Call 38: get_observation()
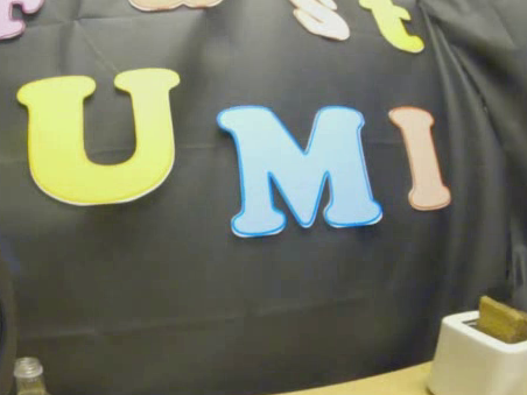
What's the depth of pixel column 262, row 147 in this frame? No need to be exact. Approximately 84 centimetres.
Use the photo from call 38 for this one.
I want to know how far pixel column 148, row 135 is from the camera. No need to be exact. Its depth is about 77 centimetres.
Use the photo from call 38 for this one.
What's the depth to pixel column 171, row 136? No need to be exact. Roughly 79 centimetres.
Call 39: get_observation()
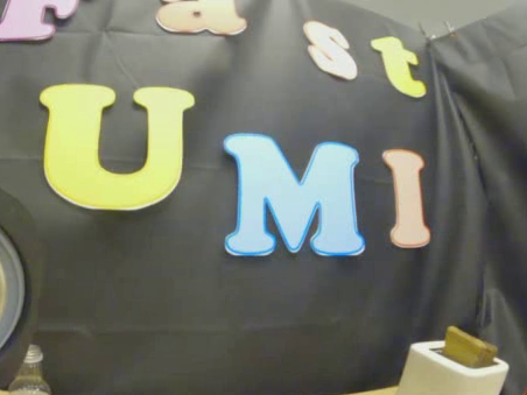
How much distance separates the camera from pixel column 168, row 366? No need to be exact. Close to 73 centimetres.
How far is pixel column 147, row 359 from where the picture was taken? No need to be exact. Looks like 71 centimetres.
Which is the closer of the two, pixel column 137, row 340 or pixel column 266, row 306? I'd say pixel column 137, row 340.
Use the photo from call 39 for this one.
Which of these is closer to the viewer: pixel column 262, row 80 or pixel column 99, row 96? Pixel column 99, row 96, it seems.
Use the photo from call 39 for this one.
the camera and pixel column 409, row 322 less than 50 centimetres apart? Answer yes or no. No.
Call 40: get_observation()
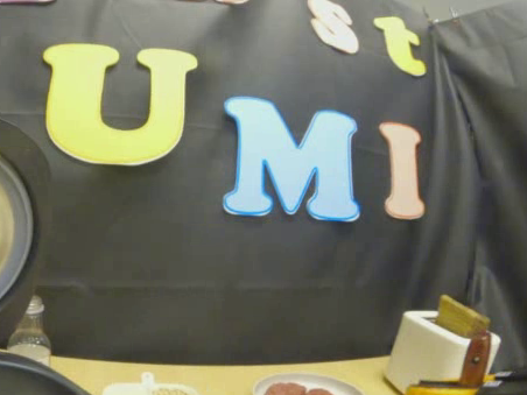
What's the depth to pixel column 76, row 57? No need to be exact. Close to 76 centimetres.
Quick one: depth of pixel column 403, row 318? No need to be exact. It's 77 centimetres away.
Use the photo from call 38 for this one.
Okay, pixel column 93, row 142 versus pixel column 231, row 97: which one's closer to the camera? Closer: pixel column 93, row 142
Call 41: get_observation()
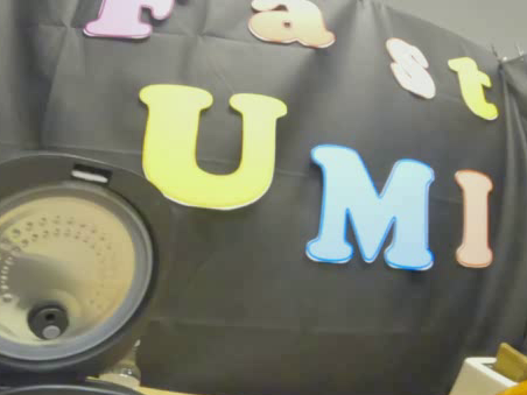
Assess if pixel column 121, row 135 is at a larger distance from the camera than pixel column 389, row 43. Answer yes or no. No.
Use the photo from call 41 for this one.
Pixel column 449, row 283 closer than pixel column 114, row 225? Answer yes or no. No.
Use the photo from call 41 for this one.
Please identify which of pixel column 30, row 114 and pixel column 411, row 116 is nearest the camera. Pretty sure it's pixel column 30, row 114.
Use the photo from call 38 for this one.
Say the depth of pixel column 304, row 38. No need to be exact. I'd say 96 centimetres.
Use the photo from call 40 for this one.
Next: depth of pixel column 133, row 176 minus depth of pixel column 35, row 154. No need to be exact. 47 centimetres behind.
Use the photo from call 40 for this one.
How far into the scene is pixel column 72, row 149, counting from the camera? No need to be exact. Looks like 72 centimetres.
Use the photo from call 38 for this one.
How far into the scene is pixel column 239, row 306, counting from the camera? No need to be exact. I'd say 77 centimetres.
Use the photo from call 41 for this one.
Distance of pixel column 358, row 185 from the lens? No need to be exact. That's 96 centimetres.
